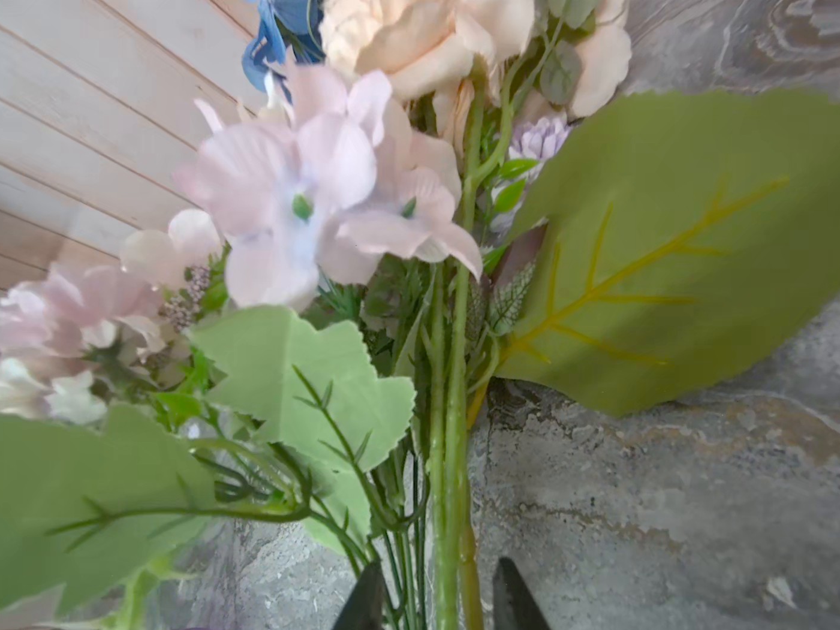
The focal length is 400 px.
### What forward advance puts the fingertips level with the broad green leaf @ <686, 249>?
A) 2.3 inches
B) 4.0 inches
A

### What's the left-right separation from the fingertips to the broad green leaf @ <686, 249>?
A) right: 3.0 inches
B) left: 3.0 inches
A

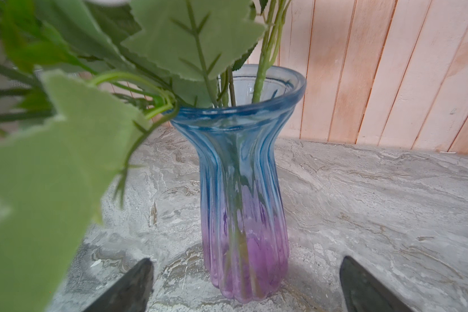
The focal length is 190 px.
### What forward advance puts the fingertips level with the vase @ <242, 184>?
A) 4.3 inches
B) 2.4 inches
B

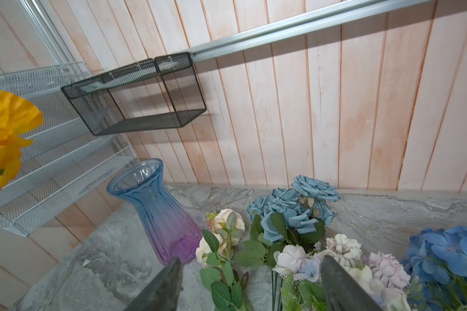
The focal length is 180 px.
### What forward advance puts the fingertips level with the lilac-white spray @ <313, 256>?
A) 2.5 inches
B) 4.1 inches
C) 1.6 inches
B

